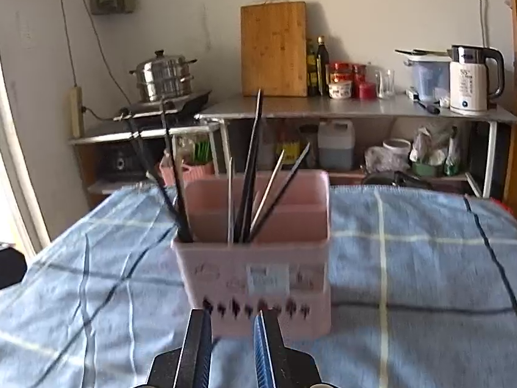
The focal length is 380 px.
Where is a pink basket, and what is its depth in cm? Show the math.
Pixel: (281, 270)
Opposite edges: (176, 255), (328, 254)
Size in pixels = sqrt((328 - 176)^2 + (255 - 254)^2) = 152 px
Real size: about 13.8 cm
Depth = focal length * real size / size in pixels = 380 * 13.8 / 152 = 34.5 cm
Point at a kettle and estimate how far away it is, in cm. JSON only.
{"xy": [470, 97], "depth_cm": 100.7}
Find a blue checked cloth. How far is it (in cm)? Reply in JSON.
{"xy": [447, 318], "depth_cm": 34.2}
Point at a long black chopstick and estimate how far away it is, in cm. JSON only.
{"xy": [270, 210], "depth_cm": 33.3}
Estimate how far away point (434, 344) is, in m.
0.315
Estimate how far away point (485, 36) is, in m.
1.209
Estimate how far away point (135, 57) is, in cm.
180.9
